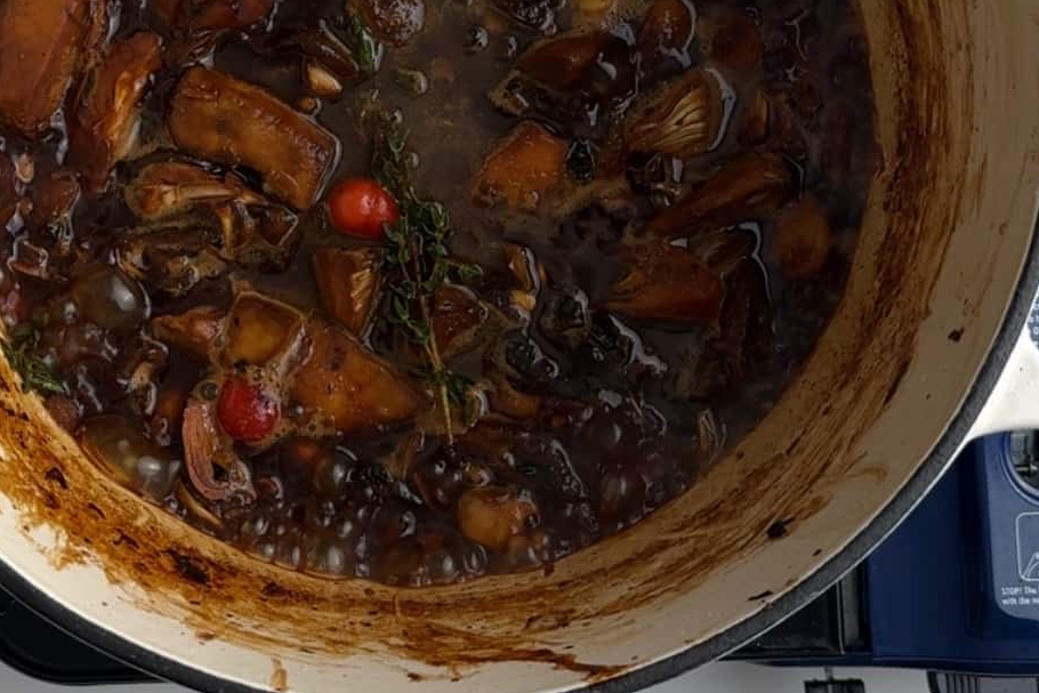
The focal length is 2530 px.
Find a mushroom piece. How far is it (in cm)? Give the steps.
Location: (251, 134)
Endpoints: (175, 90), (325, 177)
Apparent size = sqrt((325 - 175)^2 + (177 - 90)^2) = 173 px
Actual size ≈ 3.8 cm
Depth = focal length * actual size / apparent size = 2530 * 3.8 / 173 = 55.6 cm
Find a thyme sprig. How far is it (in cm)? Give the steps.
Location: (418, 264)
Endpoints: (391, 114), (449, 436)
Apparent size = sqrt((449 - 391)^2 + (436 - 114)^2) = 327 px
Actual size ≈ 7.1 cm
Depth = focal length * actual size / apparent size = 2530 * 7.1 / 327 = 54.9 cm
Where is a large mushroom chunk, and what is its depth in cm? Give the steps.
Location: (211, 210)
Endpoints: (131, 177), (292, 244)
Apparent size = sqrt((292 - 131)^2 + (244 - 177)^2) = 174 px
Actual size ≈ 3.8 cm
Depth = focal length * actual size / apparent size = 2530 * 3.8 / 174 = 55.3 cm
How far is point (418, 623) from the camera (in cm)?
53.1
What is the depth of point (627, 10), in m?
0.56
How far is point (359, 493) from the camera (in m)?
0.55
